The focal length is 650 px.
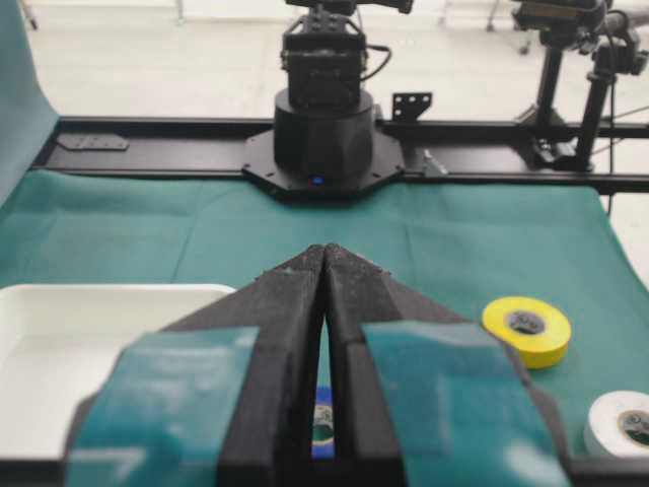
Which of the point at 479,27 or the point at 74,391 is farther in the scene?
the point at 479,27

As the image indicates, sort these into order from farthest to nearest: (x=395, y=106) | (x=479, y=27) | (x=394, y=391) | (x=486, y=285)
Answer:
(x=479, y=27), (x=395, y=106), (x=486, y=285), (x=394, y=391)

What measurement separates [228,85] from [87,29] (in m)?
1.429

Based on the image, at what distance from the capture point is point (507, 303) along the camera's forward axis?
22.97 inches

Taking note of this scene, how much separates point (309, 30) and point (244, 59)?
3.070 m

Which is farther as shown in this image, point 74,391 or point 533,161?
point 533,161

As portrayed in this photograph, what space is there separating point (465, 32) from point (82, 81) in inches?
90.56

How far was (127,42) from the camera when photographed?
3915 millimetres

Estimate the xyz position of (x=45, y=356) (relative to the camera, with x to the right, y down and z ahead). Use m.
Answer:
(-0.226, 0.099, 0.540)

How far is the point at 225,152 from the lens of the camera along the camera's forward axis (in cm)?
89.4

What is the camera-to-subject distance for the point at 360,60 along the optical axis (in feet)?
2.446

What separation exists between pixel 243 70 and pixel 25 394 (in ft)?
10.407

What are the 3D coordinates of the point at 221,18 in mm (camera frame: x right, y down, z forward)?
(-608, -1444, 4226)

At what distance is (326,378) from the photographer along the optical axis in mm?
520

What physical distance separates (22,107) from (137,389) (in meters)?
0.902

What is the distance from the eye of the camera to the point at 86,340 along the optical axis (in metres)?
0.558

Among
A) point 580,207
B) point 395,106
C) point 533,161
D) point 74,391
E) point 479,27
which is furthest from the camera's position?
point 479,27

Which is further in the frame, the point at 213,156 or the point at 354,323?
the point at 213,156

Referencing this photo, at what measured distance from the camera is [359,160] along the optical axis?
791mm

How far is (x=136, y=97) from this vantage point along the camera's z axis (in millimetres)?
3158

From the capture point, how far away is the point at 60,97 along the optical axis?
10.311 ft

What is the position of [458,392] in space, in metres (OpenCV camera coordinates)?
(0.020, 0.021, 0.089)

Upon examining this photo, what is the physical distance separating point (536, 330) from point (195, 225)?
0.377m
